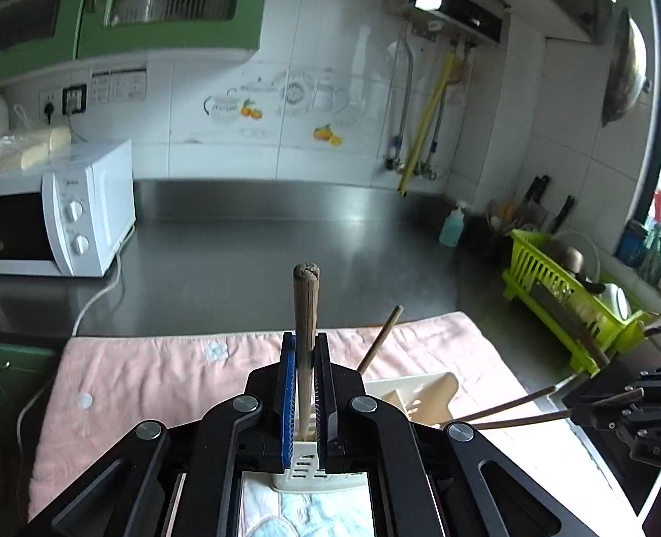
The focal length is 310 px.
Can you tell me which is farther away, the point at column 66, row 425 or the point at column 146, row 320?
the point at column 146, row 320
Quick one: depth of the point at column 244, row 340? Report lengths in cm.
49.4 cm
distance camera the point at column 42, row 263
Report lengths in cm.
47.4 cm
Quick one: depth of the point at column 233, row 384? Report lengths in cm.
41.7 cm
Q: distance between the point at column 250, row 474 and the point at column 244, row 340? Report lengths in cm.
23.2 cm
